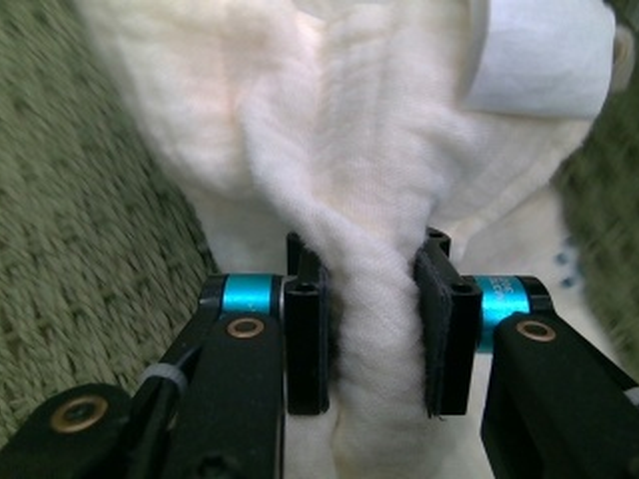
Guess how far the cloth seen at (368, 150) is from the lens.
96 mm

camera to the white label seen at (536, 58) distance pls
93 mm

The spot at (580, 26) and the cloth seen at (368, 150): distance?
53 mm

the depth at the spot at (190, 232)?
138 mm

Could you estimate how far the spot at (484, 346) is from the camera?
81 mm

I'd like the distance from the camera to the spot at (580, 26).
93 mm

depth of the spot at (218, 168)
100 mm

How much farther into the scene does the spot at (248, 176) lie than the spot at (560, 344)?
32 mm

